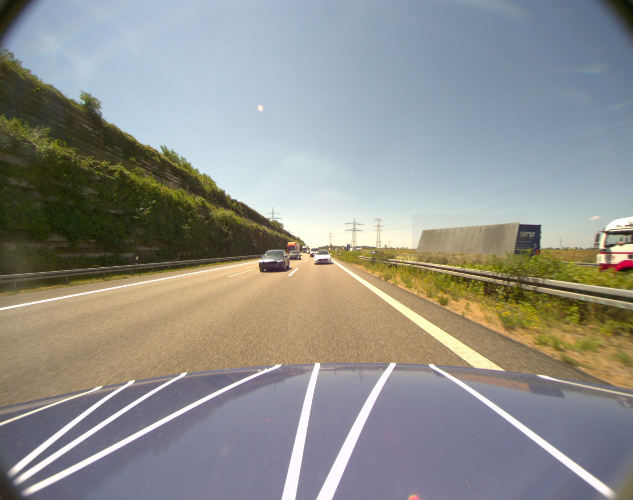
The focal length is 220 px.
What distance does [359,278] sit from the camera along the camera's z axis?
1212cm

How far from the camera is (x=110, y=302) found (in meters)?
7.82

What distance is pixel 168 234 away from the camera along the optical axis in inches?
944

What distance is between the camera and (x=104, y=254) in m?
16.7

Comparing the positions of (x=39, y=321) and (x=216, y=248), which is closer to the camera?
(x=39, y=321)

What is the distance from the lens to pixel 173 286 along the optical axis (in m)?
11.3

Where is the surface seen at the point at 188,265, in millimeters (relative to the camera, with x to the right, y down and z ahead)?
(-14588, 1461, 25148)

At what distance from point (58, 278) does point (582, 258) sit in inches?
1621

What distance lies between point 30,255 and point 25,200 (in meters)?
3.12

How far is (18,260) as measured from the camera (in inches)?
460

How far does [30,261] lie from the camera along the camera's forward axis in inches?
485

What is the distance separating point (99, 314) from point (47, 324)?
0.93m

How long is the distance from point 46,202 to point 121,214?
5.29 meters

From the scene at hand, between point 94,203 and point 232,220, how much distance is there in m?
27.0

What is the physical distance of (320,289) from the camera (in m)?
9.23

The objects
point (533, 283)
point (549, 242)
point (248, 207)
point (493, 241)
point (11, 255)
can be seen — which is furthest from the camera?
point (248, 207)

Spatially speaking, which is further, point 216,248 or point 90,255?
point 216,248

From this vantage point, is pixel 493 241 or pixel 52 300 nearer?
pixel 52 300

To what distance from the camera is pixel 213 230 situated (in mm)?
34443

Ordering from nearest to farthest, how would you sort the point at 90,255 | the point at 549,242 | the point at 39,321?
1. the point at 39,321
2. the point at 90,255
3. the point at 549,242

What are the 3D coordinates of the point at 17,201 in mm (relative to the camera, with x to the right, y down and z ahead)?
(-16646, -2848, 12315)

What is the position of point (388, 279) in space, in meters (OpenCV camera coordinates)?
(3.38, 1.29, 10.62)

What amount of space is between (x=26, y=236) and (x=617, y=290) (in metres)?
24.0
